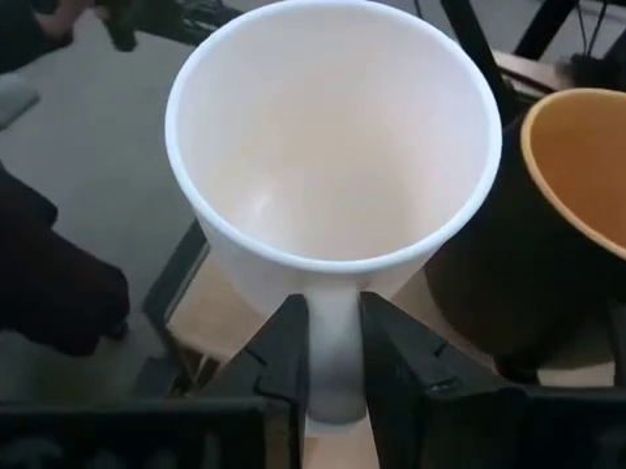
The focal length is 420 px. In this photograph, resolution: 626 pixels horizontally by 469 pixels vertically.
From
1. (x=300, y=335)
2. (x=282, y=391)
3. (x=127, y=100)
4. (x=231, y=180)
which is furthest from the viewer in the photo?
(x=127, y=100)

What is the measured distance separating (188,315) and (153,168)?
3.404 feet

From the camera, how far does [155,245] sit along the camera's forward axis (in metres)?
1.03

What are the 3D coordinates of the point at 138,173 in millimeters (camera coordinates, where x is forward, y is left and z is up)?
(1125, 478, 166)

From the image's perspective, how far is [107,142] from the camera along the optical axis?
1166 mm

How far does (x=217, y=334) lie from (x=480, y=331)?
0.12 metres

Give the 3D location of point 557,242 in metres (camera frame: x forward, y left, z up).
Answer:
(0.150, -0.083, -0.003)

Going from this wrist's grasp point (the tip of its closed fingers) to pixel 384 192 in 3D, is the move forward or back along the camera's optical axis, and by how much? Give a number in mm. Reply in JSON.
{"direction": "forward", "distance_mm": 44}

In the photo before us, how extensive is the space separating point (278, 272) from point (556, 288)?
0.11 m

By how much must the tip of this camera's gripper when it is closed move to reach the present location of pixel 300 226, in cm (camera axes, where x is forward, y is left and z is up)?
(5.2, 0.8, 2.2)

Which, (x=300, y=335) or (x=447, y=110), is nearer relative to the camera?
(x=300, y=335)

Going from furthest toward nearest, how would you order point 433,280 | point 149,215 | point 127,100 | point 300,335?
point 127,100 > point 149,215 > point 433,280 > point 300,335

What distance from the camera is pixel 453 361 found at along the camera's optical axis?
2.75 inches

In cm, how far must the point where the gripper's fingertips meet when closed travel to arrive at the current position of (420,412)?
4.5

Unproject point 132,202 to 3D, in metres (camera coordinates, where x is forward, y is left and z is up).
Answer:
(1.076, 0.475, 0.084)

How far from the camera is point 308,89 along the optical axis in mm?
138

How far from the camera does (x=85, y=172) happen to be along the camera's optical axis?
3.627ft

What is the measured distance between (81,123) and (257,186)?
4.158 feet

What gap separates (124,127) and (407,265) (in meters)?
1.29

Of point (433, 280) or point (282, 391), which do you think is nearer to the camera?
point (282, 391)

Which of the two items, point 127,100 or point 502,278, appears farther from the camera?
point 127,100

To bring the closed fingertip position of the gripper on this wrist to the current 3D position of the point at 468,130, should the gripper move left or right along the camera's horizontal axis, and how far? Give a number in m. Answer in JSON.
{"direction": "right", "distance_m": 0.039}

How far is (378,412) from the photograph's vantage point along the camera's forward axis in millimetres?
88

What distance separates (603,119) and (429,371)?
0.17m

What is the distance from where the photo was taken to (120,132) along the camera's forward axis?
3.907 ft

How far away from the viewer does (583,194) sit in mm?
200

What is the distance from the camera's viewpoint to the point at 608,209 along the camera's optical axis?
0.20 m
